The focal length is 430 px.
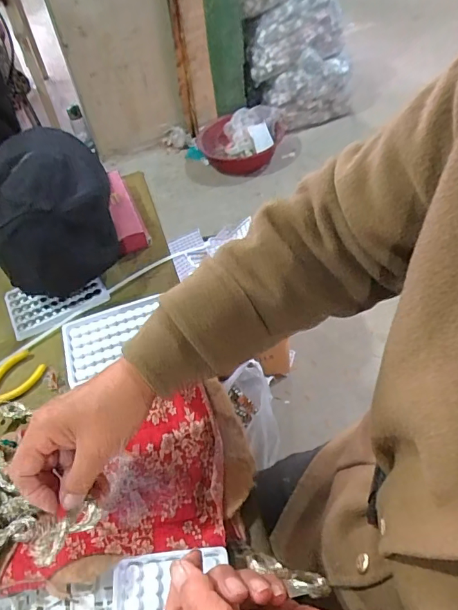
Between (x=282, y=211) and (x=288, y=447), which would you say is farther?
(x=288, y=447)

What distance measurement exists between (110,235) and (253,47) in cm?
166.5

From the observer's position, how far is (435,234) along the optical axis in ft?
0.793

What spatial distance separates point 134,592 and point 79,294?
1.183 ft

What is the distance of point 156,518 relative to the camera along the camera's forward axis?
343mm

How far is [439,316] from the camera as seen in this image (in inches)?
9.53

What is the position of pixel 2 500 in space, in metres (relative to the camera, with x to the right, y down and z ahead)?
(-0.204, 0.175, 0.351)

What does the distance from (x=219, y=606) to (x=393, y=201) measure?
0.855 ft

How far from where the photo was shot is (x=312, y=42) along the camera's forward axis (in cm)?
194.7

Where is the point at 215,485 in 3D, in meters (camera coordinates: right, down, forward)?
(-0.012, 0.155, 0.354)

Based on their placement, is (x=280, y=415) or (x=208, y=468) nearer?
(x=208, y=468)

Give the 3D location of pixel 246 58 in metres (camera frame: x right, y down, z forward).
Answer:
(0.055, -0.991, 1.968)

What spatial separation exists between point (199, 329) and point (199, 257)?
0.861 metres

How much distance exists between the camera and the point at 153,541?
1.080 ft

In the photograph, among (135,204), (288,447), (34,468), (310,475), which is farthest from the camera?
(288,447)

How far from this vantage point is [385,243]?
12.15 inches

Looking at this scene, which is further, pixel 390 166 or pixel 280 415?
pixel 280 415

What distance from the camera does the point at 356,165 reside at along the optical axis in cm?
31.8

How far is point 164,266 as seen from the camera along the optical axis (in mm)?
582

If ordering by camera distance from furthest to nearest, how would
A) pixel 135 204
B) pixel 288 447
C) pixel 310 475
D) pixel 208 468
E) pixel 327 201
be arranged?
pixel 288 447 > pixel 135 204 > pixel 310 475 > pixel 208 468 > pixel 327 201

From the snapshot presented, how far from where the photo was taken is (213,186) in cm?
194.8

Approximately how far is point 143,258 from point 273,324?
0.308 m

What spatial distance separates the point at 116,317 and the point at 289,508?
0.313m
